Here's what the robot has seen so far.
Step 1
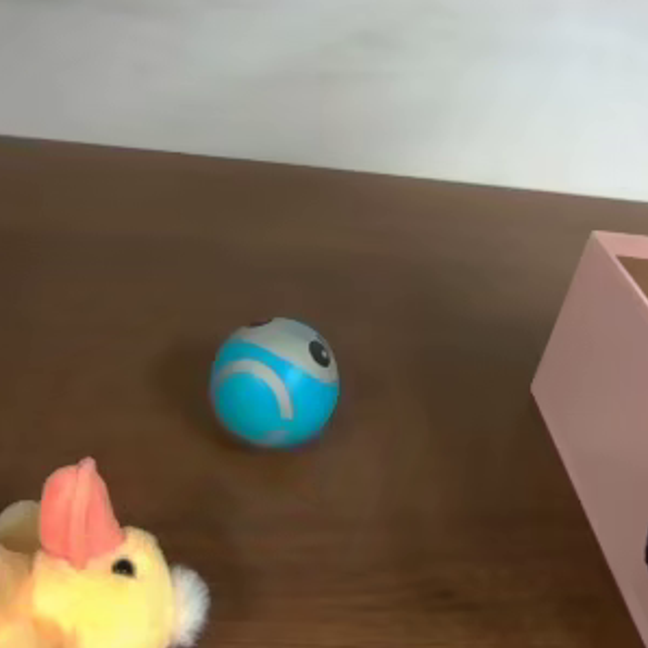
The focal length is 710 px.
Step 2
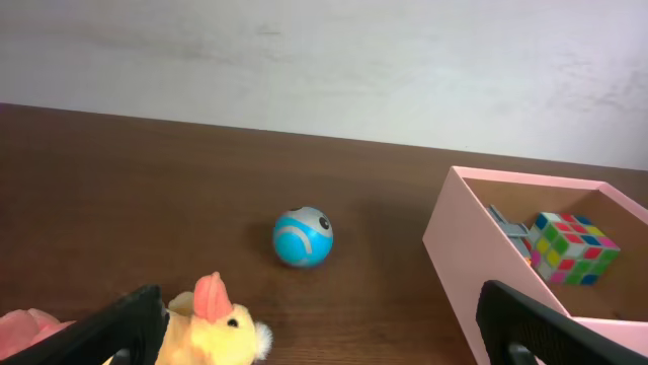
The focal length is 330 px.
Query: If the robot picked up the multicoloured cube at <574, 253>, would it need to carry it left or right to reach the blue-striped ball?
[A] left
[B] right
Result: A
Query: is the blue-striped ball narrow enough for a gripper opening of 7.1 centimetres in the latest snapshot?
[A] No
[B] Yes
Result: B
